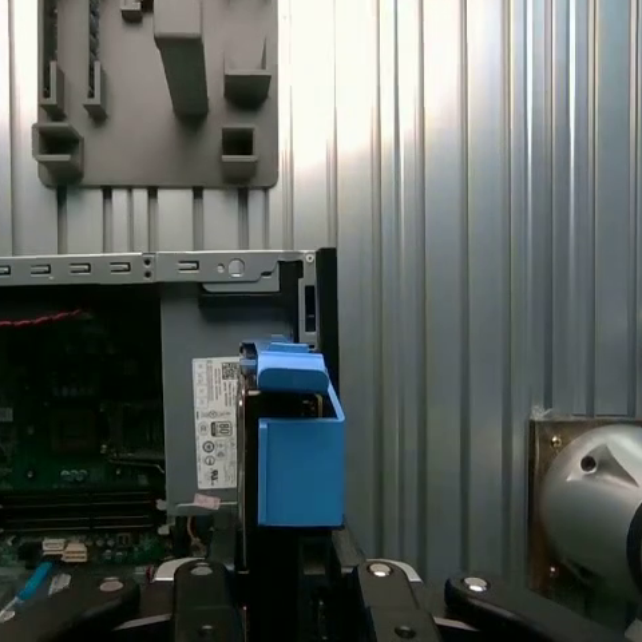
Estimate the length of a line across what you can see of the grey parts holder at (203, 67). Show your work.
Actual size ≈ 19.8 cm
Opposite edges: (40, 93), (276, 93)
Size in the image = 276 - 40 = 236 px
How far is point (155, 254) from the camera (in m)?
0.29
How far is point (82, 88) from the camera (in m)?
0.45
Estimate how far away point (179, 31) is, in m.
0.32
